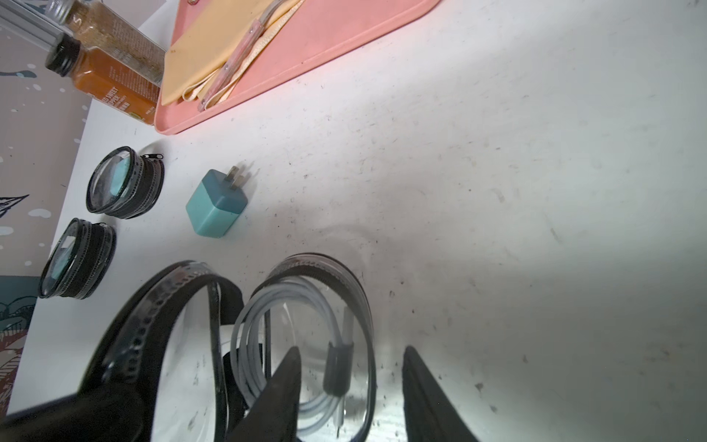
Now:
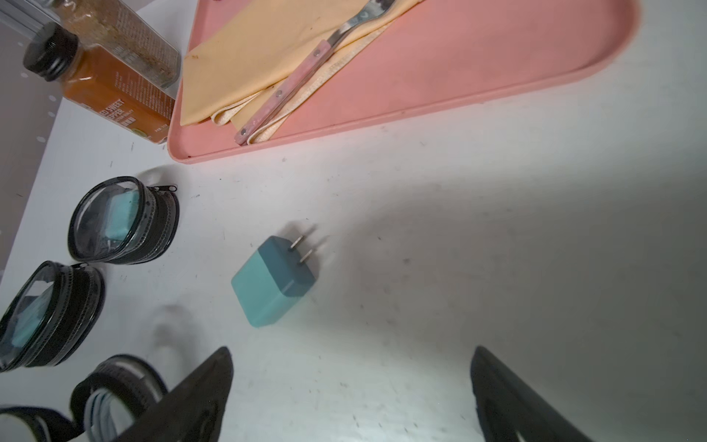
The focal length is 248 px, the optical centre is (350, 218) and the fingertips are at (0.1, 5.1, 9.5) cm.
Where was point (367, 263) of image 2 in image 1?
[281, 183]
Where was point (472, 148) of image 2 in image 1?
[353, 82]
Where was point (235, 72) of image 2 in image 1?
[199, 57]
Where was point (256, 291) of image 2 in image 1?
[200, 210]
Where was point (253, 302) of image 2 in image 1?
[198, 218]
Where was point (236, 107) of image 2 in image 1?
[200, 85]
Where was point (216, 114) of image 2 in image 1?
[186, 92]
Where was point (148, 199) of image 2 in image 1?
[137, 161]
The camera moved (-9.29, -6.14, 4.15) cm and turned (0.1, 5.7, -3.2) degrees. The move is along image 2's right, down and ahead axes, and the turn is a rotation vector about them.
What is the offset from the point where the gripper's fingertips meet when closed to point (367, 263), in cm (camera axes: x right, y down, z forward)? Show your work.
Match in image 1: (281, 183)
Lens distortion: small
Without the rotation = (281, 183) rotated by (-0.1, -5.7, 3.2) degrees = (256, 178)
Parallax in x = 256 - 367 = -111 px
Pixels from centre = 256 - 350 = -94 px
Depth = (focal length * move right - pixels from centre * move ahead) / parallax = (248 * (-9.29) - (-94) * 4.15) / (-111) = (-2303.92 - (-390.1)) / (-111) = -1913.82 / (-111) = 17.2 cm
Right of the camera ~ 1.1 cm
Down from the camera ~ 2.9 cm
From the fingertips = (right, down, depth) - fingertips = (1.1, 2.9, 17.2) - (0.1, 5.1, 9.5) = (1.0, -2.2, 7.7) cm
Between the fingers? no
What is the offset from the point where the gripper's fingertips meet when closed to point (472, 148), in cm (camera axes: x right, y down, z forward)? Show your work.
Match in image 1: (353, 82)
Lens distortion: small
Without the rotation = (353, 82) rotated by (-0.1, -5.7, 3.2) degrees = (336, 82)
Parallax in x = 336 - 472 = -136 px
Pixels from centre = 336 - 350 = -14 px
Depth = (focal length * move right - pixels from centre * move ahead) / parallax = (248 * (-9.29) - (-14) * 4.15) / (-136) = (-2303.92 - (-58.1)) / (-136) = -2245.82 / (-136) = 16.5 cm
Right of the camera ~ 8.1 cm
Down from the camera ~ -4.4 cm
From the fingertips = (right, down, depth) - fingertips = (8.1, -4.4, 16.5) - (0.1, 5.1, 9.5) = (8.0, -9.5, 7.0) cm
Between the fingers? no
